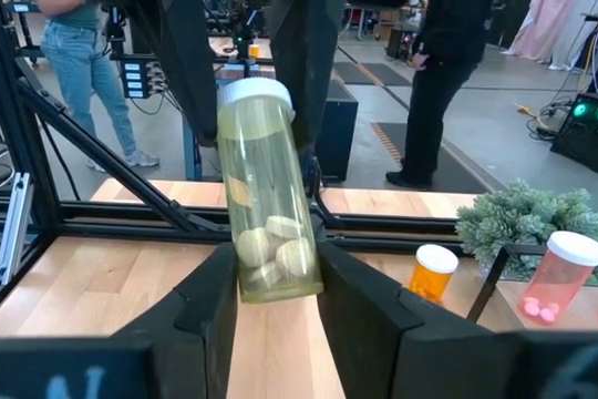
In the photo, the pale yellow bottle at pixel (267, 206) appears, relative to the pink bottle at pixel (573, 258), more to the left.
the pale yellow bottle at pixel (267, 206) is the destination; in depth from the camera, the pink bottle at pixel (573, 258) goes closer
